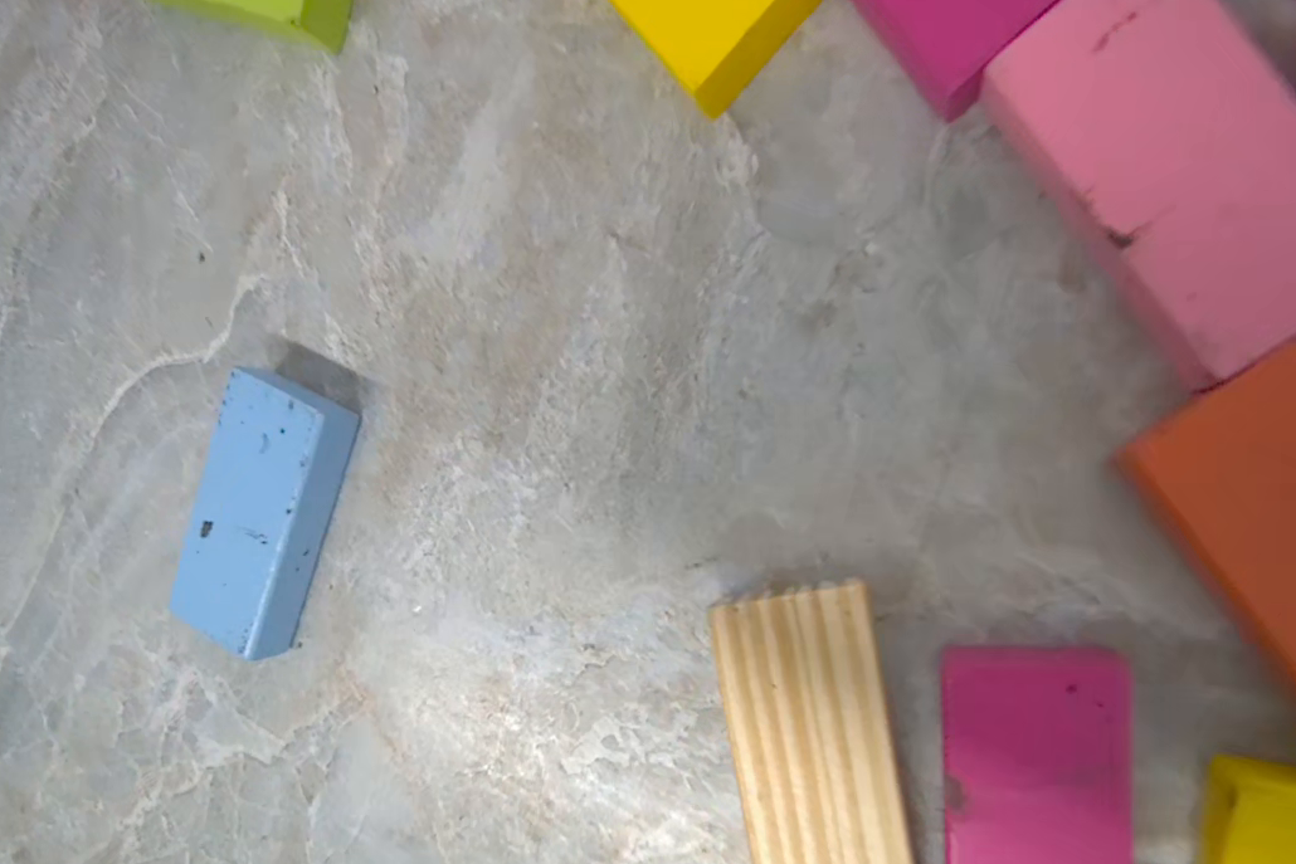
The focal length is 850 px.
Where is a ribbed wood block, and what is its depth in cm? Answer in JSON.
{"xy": [813, 762], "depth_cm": 16.0}
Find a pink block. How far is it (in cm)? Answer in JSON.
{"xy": [1189, 154], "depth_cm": 13.1}
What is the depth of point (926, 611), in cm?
16.4
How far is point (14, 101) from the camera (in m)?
0.235
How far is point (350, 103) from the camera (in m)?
0.199
